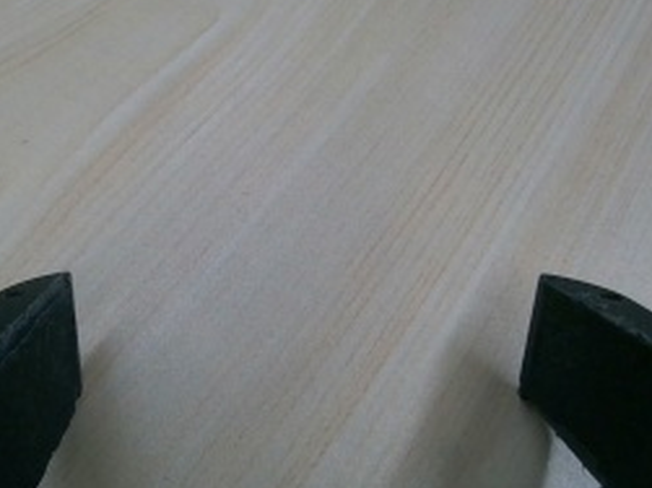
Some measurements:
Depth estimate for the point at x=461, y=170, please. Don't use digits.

Five inches.

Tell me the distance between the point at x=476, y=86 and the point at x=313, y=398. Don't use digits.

Four inches.

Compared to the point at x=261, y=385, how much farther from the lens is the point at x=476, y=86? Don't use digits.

Two inches.

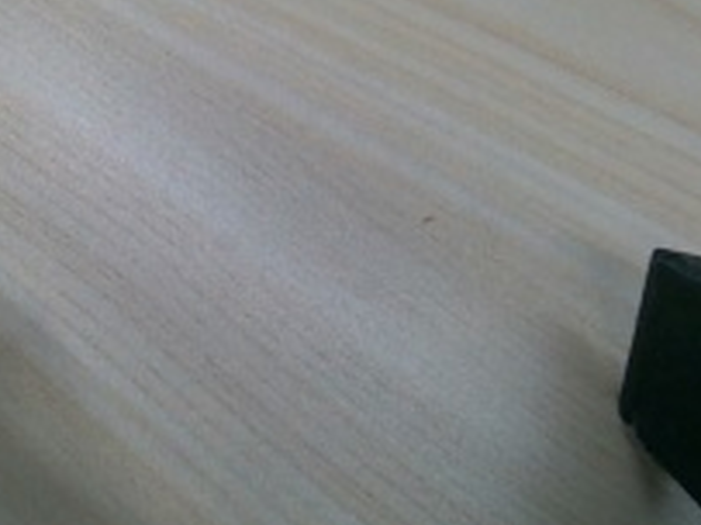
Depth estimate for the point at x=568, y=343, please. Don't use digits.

Four inches.

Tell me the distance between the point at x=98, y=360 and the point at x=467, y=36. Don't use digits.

Three inches.

